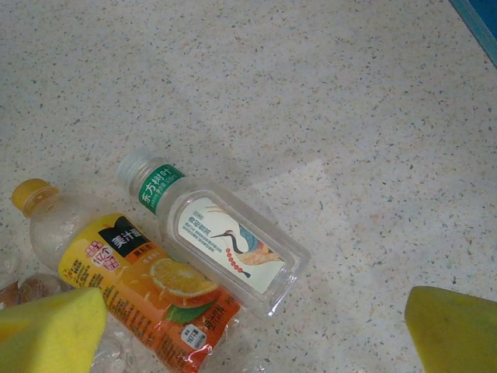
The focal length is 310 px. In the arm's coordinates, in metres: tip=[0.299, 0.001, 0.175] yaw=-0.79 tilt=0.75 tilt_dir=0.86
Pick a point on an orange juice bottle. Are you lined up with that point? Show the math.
Orange juice bottle: pixel (176, 311)
Spot straight below the gripper: (266, 289)
Offset right in the picture ~ -0.059 m
Offset up in the picture ~ -0.012 m
Picture right, in the arm's axes = (cos(yaw), sin(yaw)) = (cos(-0.79), sin(-0.79)) = (0.704, -0.710)
Picture up, in the arm's axes = (-sin(yaw), cos(yaw)) = (0.710, 0.704)
Move = offset right * picture right + offset up * picture up = -0.059 * (0.704, -0.710) + (-0.012) * (0.710, 0.704) = (-0.050, 0.033) m
New position = tip + move = (0.299, 0.001) + (-0.050, 0.033) = (0.249, 0.034) m
Distance to move = sqrt((-0.050)**2 + 0.033**2) = 0.060 m
Lined up (within 0.02 m)? 0.060 >= 0.02, so no
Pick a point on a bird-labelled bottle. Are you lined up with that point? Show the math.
Bird-labelled bottle: pixel (213, 232)
Spot straight below the gripper: (266, 289)
Offset right in the picture ~ -0.036 m
Offset up in the picture ~ 0.037 m
Picture right, in the arm's axes = (cos(yaw), sin(yaw)) = (cos(-0.79), sin(-0.79)) = (0.704, -0.710)
Picture up, in the arm's axes = (-sin(yaw), cos(yaw)) = (0.710, 0.704)
Move = offset right * picture right + offset up * picture up = -0.036 * (0.704, -0.710) + 0.037 * (0.710, 0.704) = (0.001, 0.052) m
New position = tip + move = (0.299, 0.001) + (0.001, 0.052) = (0.300, 0.053) m
Distance to move = sqrt(0.001**2 + 0.052**2) = 0.052 m
Lined up (within 0.02 m)? 0.052 >= 0.02, so no
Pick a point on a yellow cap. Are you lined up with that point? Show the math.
Yellow cap: pixel (33, 190)
Spot straight below the gripper: (266, 289)
Offset right in the picture ~ -0.186 m
Offset up in the picture ~ 0.076 m
Picture right, in the arm's axes = (cos(yaw), sin(yaw)) = (cos(-0.79), sin(-0.79)) = (0.704, -0.710)
Picture up, in the arm's axes = (-sin(yaw), cos(yaw)) = (0.710, 0.704)
Move = offset right * picture right + offset up * picture up = -0.186 * (0.704, -0.710) + 0.076 * (0.710, 0.704) = (-0.077, 0.186) m
New position = tip + move = (0.299, 0.001) + (-0.077, 0.186) = (0.222, 0.187) m
Distance to move = sqrt((-0.077)**2 + 0.186**2) = 0.201 m
Lined up (within 0.02 m)? 0.201 >= 0.02, so no
